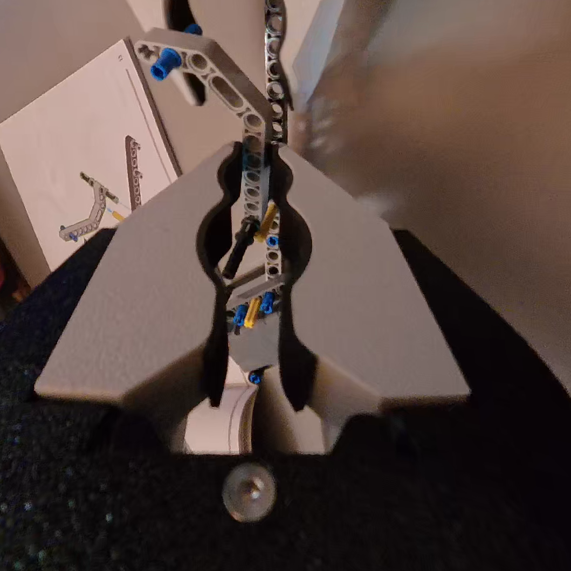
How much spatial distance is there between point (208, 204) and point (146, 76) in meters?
0.150

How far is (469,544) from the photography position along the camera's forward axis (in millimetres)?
55

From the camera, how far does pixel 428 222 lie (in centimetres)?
18.6

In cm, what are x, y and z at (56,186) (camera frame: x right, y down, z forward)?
(-14.5, -6.4, 25.7)

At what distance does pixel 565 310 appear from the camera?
0.597 ft

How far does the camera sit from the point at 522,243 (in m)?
0.177

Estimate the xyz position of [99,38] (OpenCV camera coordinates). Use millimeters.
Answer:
(-102, -135, 206)

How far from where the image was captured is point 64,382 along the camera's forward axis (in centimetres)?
6.8

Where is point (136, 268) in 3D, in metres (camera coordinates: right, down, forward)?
(-0.030, -0.004, 0.085)

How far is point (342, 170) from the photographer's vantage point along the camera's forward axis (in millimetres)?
190

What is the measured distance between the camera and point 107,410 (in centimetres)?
6.6

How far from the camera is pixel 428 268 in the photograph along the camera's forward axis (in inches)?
3.55

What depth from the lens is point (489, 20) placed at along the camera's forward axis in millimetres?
148
